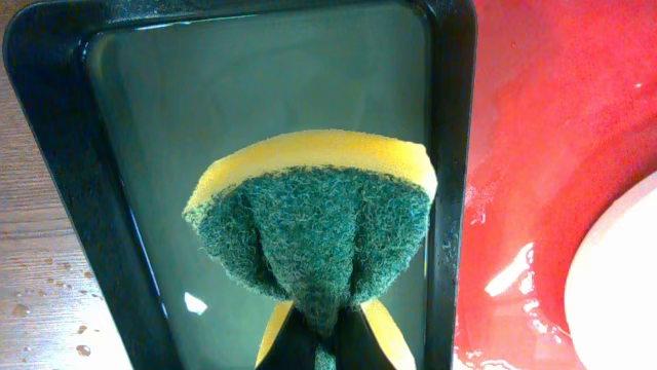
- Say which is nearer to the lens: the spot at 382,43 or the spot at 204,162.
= spot at 382,43
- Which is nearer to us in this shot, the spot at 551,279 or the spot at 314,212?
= spot at 314,212
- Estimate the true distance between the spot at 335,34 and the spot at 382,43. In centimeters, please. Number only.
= 2.4
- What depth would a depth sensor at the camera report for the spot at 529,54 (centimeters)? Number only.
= 16.5
